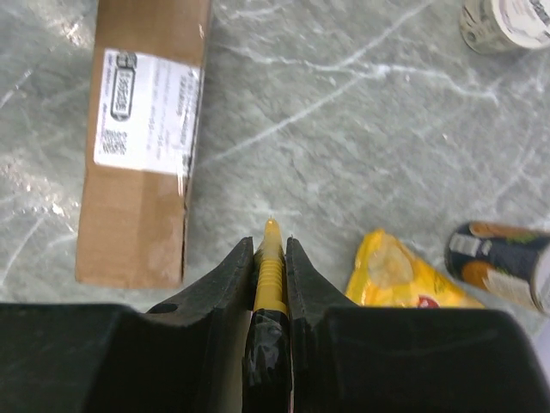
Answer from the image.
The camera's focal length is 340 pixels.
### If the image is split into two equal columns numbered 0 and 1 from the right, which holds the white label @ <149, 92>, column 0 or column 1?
column 1

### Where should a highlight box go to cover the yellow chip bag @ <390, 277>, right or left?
right

